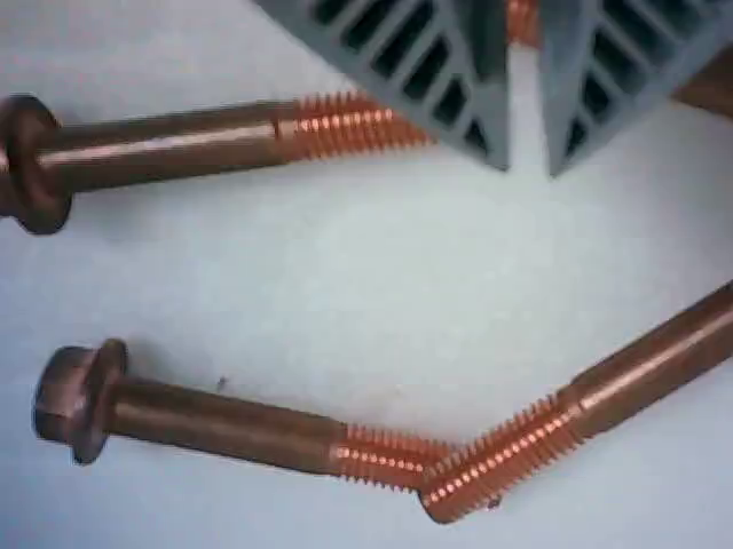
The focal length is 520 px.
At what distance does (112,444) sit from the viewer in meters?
0.153

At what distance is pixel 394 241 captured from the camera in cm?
18.0

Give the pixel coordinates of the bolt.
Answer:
(173, 142)
